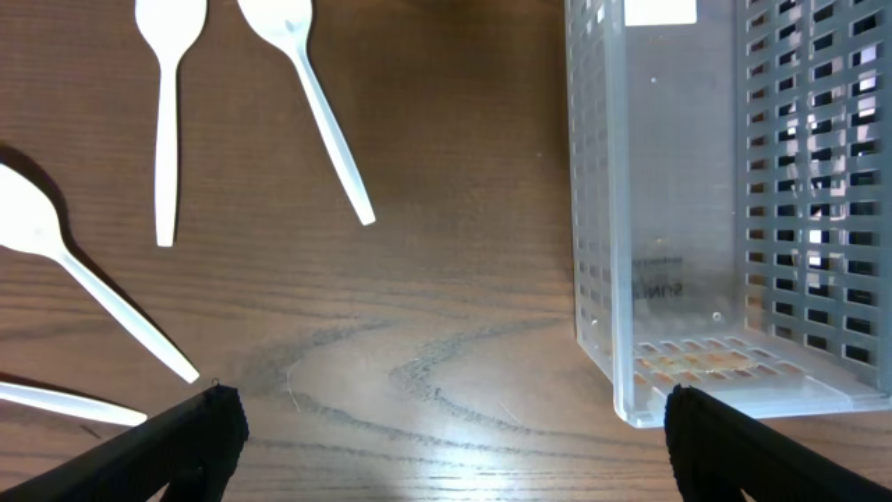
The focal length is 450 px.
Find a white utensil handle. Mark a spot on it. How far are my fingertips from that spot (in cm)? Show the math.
Where the fingertips would meet: pixel (445, 412), depth ≈ 9.5 cm
White utensil handle: pixel (128, 315), depth ≈ 26.2 cm
Ahead = object depth - fingertip depth = 26.2 - 9.5 = 16.7 cm
Right of the fingertips ≈ -18.7 cm
Down from the fingertips ≈ 0.4 cm
Straight-line distance = √(ahead² + right² + down²) = √(16.7² + (-18.7)² + 0.4²) = 25.1 cm
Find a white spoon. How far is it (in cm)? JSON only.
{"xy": [29, 221], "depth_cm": 25.0}
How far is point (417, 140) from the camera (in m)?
0.27
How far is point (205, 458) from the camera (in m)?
0.08
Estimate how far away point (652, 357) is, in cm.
26.1
